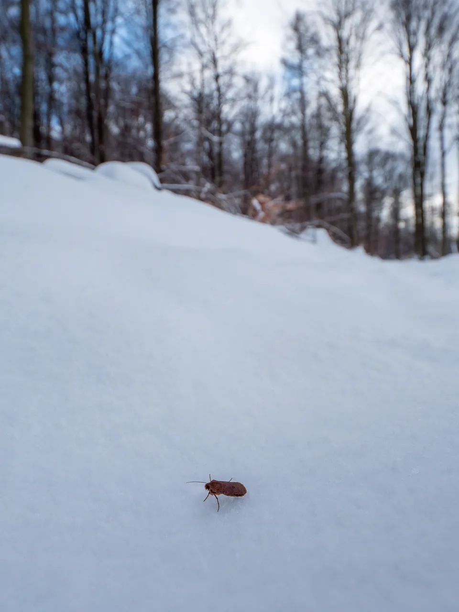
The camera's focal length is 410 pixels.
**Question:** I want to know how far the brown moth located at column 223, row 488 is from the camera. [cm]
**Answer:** 15

